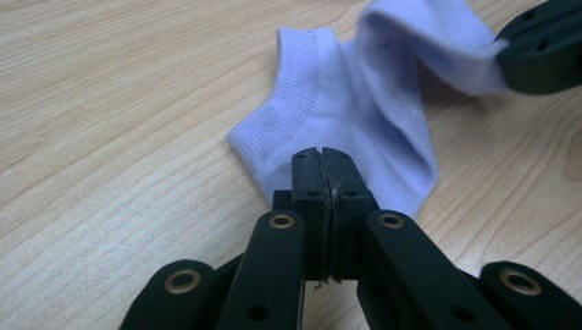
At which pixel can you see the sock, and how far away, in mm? column 357, row 103, 115 millimeters
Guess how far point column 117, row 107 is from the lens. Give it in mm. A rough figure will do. About 126 millimeters.
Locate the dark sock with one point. I can't answer that: there isn't a dark sock in the photo.
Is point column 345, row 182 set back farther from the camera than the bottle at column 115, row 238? The camera can't see the bottle from here.
